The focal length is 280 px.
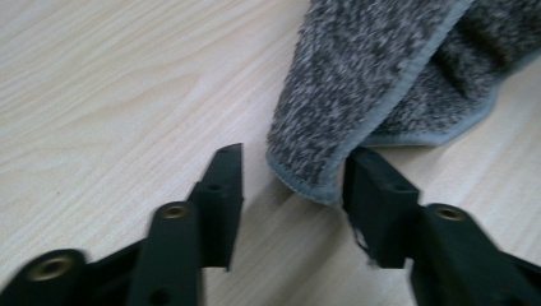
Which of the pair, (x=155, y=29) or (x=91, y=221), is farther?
(x=155, y=29)

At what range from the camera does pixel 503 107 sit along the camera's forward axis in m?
0.13

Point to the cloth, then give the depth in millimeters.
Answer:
[356, 89], 97 millimeters

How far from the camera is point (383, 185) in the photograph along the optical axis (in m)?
0.07

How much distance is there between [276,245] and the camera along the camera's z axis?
4.38 inches

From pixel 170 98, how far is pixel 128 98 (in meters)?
0.02

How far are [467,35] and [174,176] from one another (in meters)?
0.15

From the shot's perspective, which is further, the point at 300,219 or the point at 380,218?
the point at 300,219

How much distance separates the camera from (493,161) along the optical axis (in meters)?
0.12

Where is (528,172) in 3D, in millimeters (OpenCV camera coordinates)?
(112, 8, 119)

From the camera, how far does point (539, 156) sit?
0.401ft

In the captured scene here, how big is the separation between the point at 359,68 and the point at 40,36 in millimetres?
192

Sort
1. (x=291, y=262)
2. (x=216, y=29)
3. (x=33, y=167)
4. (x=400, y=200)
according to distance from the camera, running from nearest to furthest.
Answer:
(x=400, y=200), (x=291, y=262), (x=33, y=167), (x=216, y=29)

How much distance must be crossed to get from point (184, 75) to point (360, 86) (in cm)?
9.7

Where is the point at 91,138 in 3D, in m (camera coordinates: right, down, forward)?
(-0.089, -0.007, 0.136)

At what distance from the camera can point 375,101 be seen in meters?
0.09

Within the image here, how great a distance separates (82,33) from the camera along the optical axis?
168 mm

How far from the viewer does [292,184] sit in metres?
0.10
